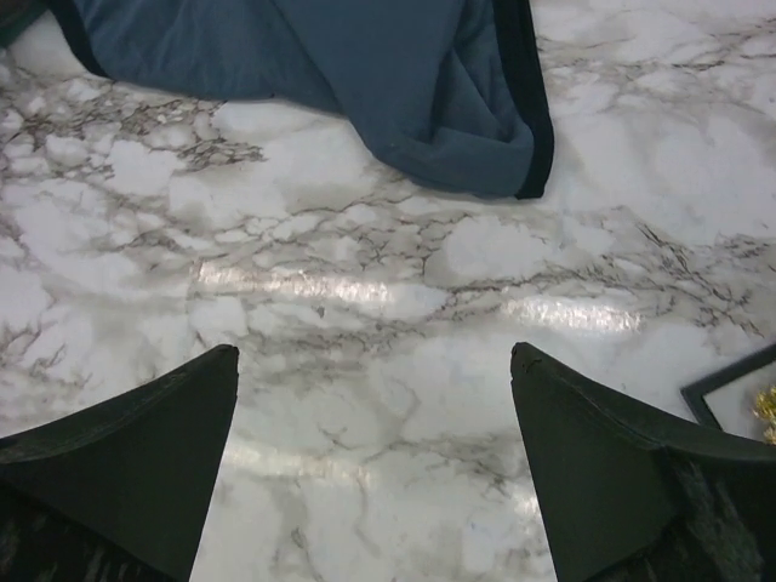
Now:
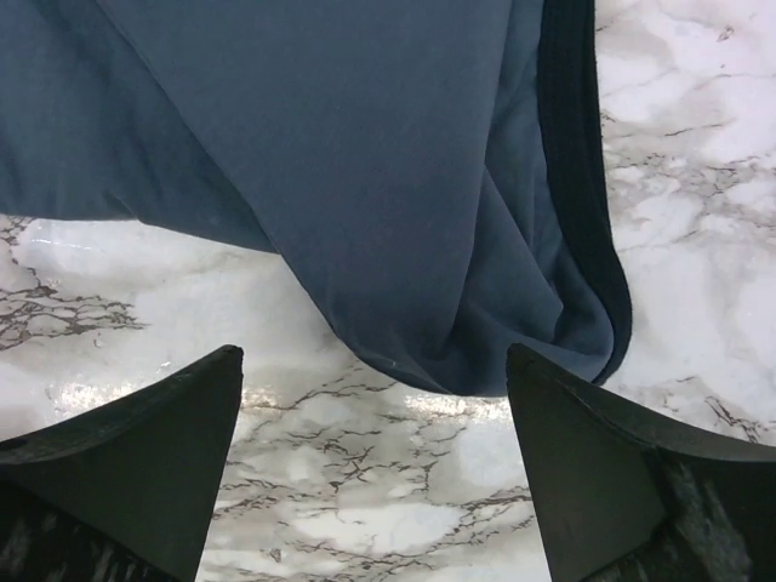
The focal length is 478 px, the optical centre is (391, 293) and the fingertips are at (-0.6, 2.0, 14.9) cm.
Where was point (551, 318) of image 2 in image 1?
[490, 129]
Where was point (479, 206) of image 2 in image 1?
[443, 62]
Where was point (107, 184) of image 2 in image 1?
[261, 75]
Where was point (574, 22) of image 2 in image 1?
out of view
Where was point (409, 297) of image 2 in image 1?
[402, 110]
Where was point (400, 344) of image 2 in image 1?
[397, 129]
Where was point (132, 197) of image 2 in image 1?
[272, 78]
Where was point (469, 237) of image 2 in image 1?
[435, 74]
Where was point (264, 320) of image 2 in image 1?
[331, 157]
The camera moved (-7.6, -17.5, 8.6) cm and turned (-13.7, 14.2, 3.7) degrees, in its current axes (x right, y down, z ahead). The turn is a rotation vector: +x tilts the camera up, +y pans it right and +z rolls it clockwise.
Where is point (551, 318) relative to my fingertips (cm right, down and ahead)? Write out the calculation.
Same point in image 1: (490, 129)
Lens distortion: small
Without the rotation = (490, 129) rotated by (13.7, -14.2, -3.7) degrees = (358, -12)
Parallax in y = -12 - 318 = -330 px
Pixels from centre = -12 - 293 = -305 px
Depth = (focal length · move down - pixels from centre · move ahead) / parallax = (478 · (-17.5) - (-305) · 8.6) / (-330) = (-8365 - (-2623)) / (-330) = -5742 / (-330) = 17.4 cm
Right of the camera = (x - centre x) · depth / focal length = (551 - 391) · 17.4 / 478 = 5.8 cm
Down from the camera = (y - centre y) · depth / focal length = (318 - 293) · 17.4 / 478 = 0.9 cm
Offset = (right, down, depth) - fingertips = (5.8, 0.9, 17.4) - (-0.6, 2.0, 14.9) = (6.4, -1.1, 2.5) cm
Between the fingers? no
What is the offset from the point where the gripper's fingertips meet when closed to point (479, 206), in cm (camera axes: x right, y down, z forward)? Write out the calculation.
Same point in image 1: (443, 62)
Lens distortion: small
Without the rotation = (443, 62) rotated by (13.7, -14.2, -3.7) degrees = (300, -104)
Parallax in y = -104 - 206 = -310 px
Pixels from centre = -104 - 293 = -397 px
Depth = (focal length · move down - pixels from centre · move ahead) / parallax = (478 · (-17.5) - (-397) · 8.6) / (-310) = (-8365 - (-3414.2)) / (-310) = -4950.8 / (-310) = 16.0 cm
Right of the camera = (x - centre x) · depth / focal length = (479 - 391) · 16.0 / 478 = 2.9 cm
Down from the camera = (y - centre y) · depth / focal length = (206 - 293) · 16.0 / 478 = -2.9 cm
Offset = (right, down, depth) - fingertips = (2.9, -2.9, 16.0) - (-0.6, 2.0, 14.9) = (3.5, -4.9, 1.1) cm
Between the fingers? no
